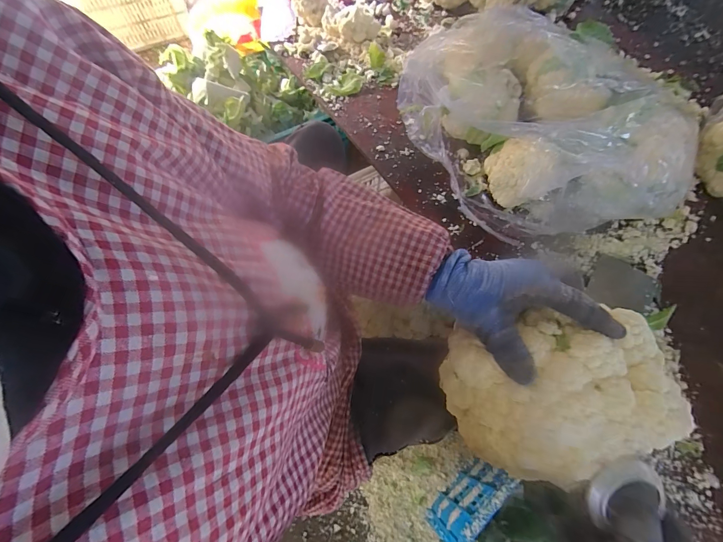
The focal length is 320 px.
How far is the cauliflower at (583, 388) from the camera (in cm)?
28.7
